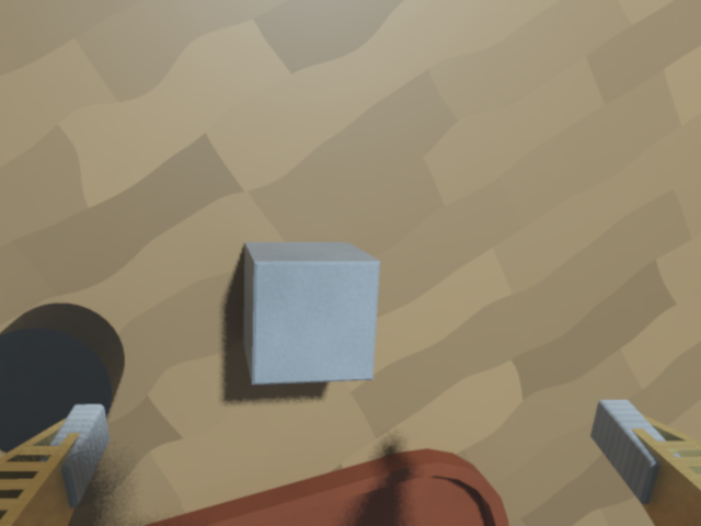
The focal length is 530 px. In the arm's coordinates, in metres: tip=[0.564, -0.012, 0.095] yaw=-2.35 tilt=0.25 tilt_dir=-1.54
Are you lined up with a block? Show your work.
Block: at (309, 311)
Where the gripper would land: (313, 355)
Offset right in the image ≈ -0.001 m
Offset up in the image ≈ 0.013 m
Image right, in the arm's axes = (cos(yaw), sin(yaw)) = (cos(-2.35), sin(-2.35)) = (-0.703, -0.711)
Image up, in the arm's axes = (-sin(yaw), cos(yaw)) = (0.711, -0.703)
Move = offset right * image right + offset up * image up = -0.001 * (-0.703, -0.711) + 0.013 * (0.711, -0.703) = (0.010, -0.008) m
Goal = tip + move = (0.564, -0.012) + (0.010, -0.008) = (0.574, -0.020) m
Length of the move = sqrt(0.010^2 + (-0.008)^2) = 0.013 m
Lined up (within 0.02 m)? 0.013 < 0.02, so yes
